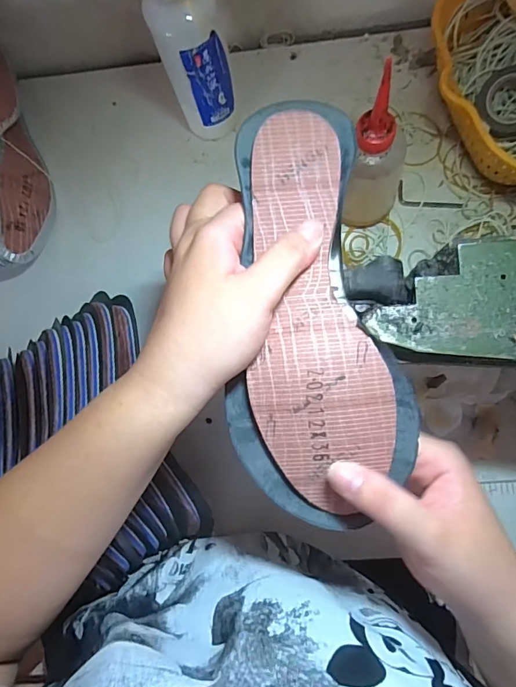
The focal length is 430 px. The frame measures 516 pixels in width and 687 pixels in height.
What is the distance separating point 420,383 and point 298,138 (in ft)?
0.813

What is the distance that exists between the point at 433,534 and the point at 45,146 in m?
0.499

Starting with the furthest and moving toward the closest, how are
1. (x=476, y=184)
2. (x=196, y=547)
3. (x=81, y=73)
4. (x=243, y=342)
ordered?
1. (x=81, y=73)
2. (x=476, y=184)
3. (x=196, y=547)
4. (x=243, y=342)

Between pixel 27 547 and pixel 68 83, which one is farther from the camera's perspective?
pixel 68 83

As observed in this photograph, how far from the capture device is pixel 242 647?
23.6 cm

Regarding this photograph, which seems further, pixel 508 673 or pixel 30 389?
pixel 30 389

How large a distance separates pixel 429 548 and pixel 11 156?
465 millimetres

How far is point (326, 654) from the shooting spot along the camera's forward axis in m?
0.236

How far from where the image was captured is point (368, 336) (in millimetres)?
233

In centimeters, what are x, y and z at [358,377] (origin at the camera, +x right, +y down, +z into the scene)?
(5.4, 1.8, 23.2)

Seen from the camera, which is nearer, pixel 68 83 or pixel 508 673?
pixel 508 673

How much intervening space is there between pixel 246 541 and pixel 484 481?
22.5cm

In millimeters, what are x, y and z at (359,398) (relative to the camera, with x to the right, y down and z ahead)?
(54, 29, 233)

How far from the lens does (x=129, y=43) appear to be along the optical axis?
0.446 m

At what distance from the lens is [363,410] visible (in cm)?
23.5

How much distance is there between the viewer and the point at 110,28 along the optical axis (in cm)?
42.8

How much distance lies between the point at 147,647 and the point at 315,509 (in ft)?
0.382

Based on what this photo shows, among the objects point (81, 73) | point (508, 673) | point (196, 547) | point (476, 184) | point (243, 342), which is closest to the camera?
point (243, 342)

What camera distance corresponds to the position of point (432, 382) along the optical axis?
0.392 metres

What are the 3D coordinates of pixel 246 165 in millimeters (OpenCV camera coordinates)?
(-7, -103, 252)

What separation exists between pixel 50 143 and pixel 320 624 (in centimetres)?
50.1

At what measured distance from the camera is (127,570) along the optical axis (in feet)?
1.249

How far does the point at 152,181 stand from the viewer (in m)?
0.458
